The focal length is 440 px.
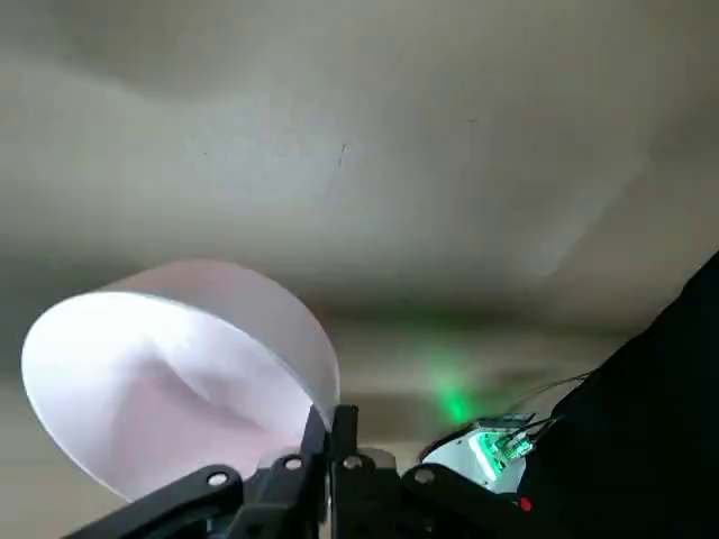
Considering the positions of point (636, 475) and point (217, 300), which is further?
point (636, 475)

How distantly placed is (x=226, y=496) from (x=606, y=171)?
457 mm

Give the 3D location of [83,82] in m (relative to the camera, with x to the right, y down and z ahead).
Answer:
(-0.159, -0.108, 0.247)

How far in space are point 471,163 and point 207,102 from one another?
0.710 feet

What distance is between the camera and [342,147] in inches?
12.82

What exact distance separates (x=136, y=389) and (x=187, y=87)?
0.183m

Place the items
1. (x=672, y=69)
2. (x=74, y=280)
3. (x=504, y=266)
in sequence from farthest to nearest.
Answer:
1. (x=504, y=266)
2. (x=672, y=69)
3. (x=74, y=280)

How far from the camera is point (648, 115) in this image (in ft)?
1.298

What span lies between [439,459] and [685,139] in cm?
62.2

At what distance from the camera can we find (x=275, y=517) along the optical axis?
8.1 cm

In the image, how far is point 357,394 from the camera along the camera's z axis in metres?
0.582

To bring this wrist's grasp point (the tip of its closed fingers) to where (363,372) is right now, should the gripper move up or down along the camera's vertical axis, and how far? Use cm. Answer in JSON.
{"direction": "down", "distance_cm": 7.2}

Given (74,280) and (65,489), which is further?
(65,489)

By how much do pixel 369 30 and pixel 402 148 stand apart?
0.092 meters

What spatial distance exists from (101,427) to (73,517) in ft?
1.850

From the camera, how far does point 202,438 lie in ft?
0.634

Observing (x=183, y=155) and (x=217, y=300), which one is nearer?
(x=217, y=300)

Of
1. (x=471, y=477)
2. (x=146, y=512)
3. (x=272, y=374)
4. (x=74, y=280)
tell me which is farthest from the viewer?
(x=471, y=477)

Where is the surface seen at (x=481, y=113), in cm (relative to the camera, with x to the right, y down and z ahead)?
(9.5, -12.5, 34.3)

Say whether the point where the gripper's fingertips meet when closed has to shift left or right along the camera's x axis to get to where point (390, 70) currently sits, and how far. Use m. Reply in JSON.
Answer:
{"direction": "right", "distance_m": 0.029}

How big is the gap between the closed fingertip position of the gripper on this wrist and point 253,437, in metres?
0.064

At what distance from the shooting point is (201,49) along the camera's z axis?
254 mm

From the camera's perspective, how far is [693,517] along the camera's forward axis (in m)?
0.579

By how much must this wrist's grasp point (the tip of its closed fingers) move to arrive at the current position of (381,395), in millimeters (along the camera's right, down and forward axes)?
(37, 118, 448)

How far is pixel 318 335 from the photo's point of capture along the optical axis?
0.509 feet

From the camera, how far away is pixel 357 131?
321 mm

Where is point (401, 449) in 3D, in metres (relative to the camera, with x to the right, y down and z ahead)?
(0.071, 0.310, 0.754)
